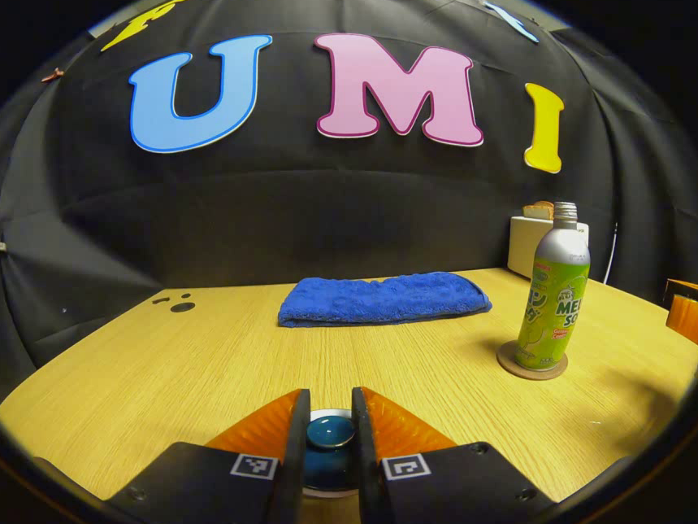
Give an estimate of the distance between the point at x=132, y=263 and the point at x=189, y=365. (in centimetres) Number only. 41.8
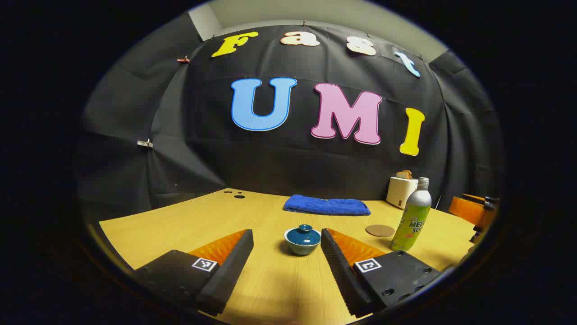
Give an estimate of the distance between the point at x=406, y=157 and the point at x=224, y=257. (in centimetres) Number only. 94.5
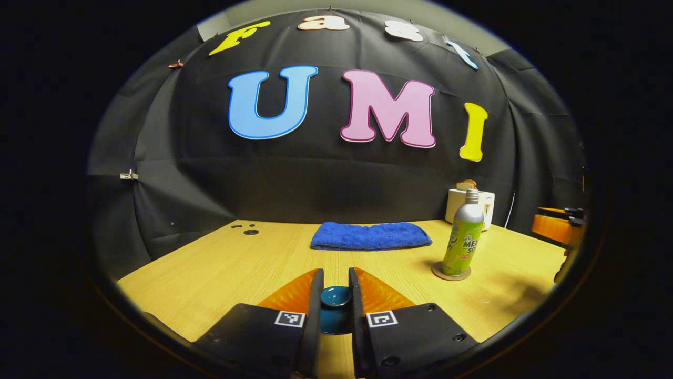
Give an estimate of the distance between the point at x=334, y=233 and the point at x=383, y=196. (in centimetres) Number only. 24.3
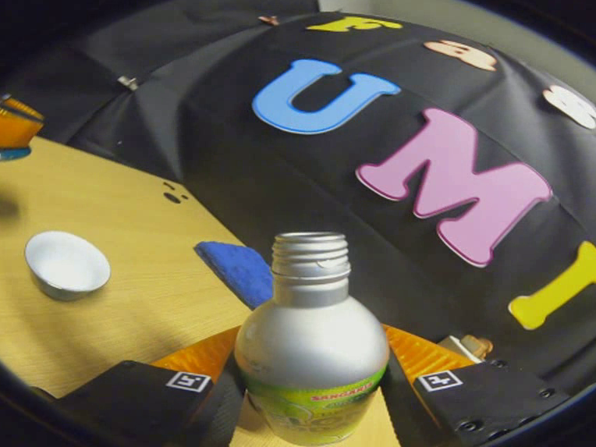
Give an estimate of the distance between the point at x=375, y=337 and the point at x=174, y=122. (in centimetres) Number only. 70.0
